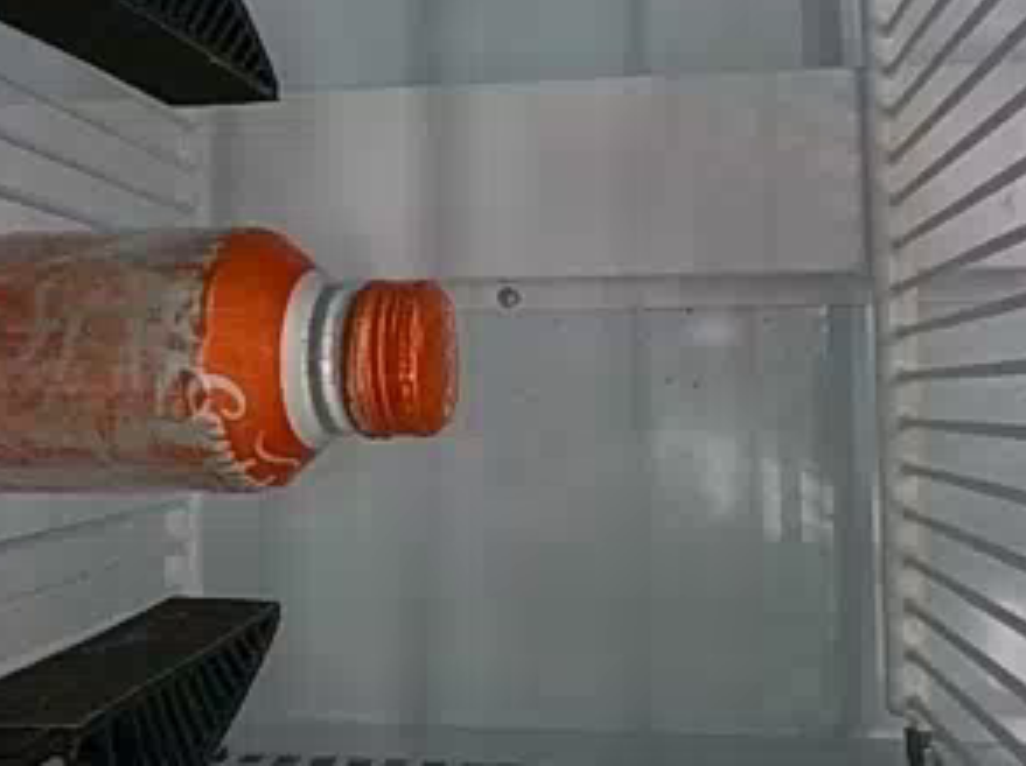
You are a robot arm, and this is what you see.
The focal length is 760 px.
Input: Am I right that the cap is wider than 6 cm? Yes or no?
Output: No.
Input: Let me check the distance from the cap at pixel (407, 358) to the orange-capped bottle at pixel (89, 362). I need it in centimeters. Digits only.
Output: 6.5
